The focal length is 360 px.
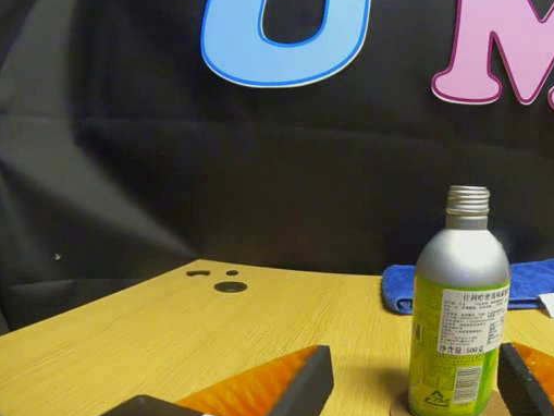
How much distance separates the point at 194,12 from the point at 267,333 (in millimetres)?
665

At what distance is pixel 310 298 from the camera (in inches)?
19.68

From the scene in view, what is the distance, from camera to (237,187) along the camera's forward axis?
0.65 metres

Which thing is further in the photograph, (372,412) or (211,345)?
(211,345)

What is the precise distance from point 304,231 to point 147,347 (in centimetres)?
36.5

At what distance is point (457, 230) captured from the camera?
0.653ft

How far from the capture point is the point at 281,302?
19.26 inches

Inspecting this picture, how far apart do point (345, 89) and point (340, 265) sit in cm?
34.4

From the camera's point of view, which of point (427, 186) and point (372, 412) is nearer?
point (372, 412)

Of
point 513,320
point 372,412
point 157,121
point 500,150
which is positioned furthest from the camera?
point 157,121

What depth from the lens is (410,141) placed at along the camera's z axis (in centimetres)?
52.7

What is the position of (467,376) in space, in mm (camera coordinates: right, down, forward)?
(114, 133, 184)

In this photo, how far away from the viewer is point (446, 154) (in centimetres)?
51.1

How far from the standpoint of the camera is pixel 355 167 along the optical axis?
1.855ft

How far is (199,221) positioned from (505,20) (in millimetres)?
715

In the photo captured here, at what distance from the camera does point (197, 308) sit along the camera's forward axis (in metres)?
0.46

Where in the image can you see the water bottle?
(457, 314)

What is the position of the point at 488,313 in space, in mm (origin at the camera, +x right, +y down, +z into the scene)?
(125, 78, 179)
